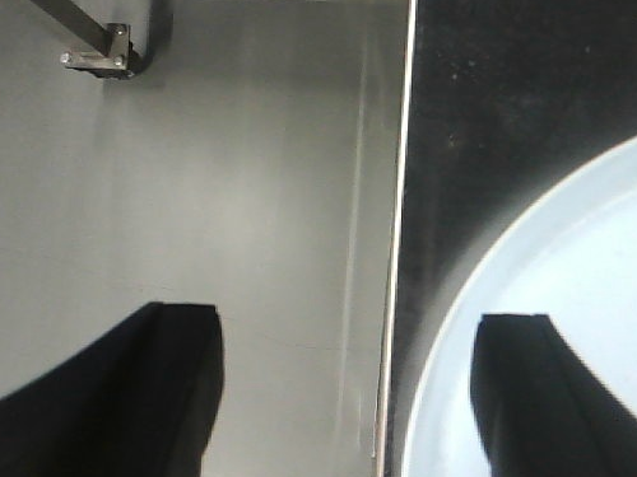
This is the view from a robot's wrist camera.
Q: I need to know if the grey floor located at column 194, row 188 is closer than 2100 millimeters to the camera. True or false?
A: true
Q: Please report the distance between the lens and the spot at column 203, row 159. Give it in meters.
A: 1.014
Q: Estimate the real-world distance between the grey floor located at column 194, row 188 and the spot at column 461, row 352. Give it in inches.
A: 35.1
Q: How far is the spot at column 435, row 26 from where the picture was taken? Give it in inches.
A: 6.7
